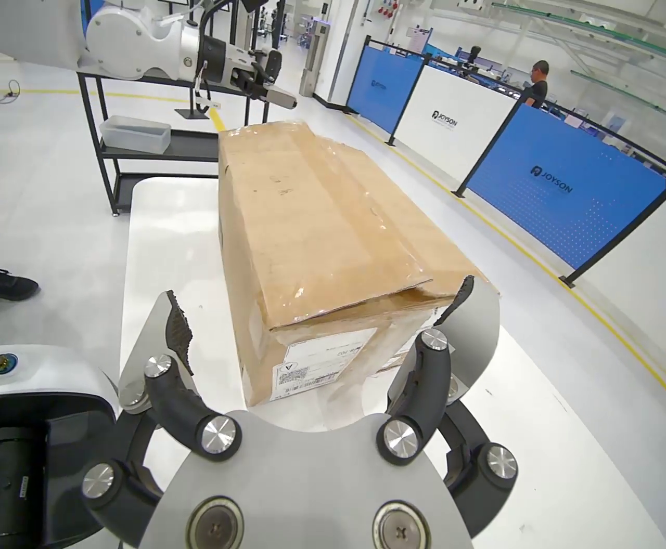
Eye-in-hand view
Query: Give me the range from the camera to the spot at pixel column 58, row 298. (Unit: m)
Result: Its depth is about 0.962 m.
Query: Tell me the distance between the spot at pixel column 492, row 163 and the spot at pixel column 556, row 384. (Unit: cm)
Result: Estimated: 227.1 cm.
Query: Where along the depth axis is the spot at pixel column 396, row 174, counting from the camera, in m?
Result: Around 2.715 m.
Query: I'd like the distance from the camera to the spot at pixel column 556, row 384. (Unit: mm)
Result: Looks like 1237 mm.
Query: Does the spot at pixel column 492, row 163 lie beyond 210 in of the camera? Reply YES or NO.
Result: NO.
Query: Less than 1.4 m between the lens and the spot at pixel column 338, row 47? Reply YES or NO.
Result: NO.
